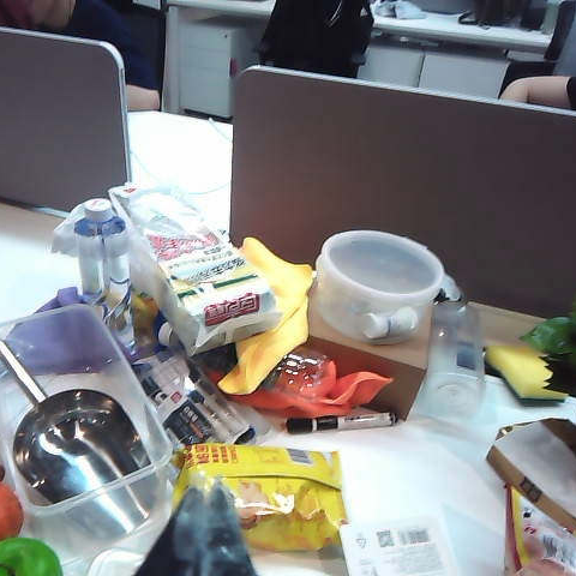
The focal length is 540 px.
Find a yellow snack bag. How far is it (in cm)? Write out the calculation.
Position in the image: (287, 489)
Opposite edges: (257, 546), (263, 447)
Apparent size = √((263 − 257)² + (546 − 447)²) = 99 px
Real size ≈ 9.8 cm
Distance from the camera = focal length × real size ÷ apparent size = 540 × 9.8 ÷ 99 = 53.5 cm
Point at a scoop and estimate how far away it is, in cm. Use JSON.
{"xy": [76, 441], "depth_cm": 60.4}
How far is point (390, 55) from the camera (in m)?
3.565
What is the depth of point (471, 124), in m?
0.739
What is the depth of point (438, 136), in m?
0.762
